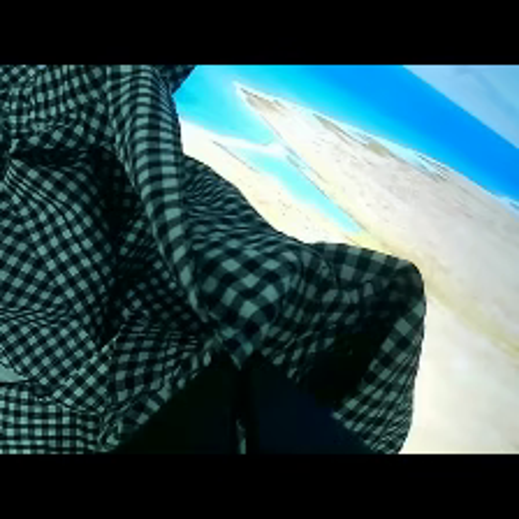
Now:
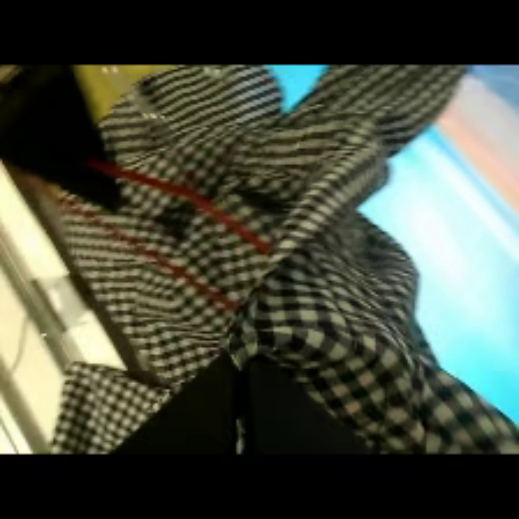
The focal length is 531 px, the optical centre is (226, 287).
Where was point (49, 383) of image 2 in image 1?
out of view
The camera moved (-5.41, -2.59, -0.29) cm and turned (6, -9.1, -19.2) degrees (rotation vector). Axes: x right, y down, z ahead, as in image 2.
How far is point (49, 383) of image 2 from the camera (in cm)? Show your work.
In image 1: out of view, so can't triangulate
Estimated depth: about 43.5 cm
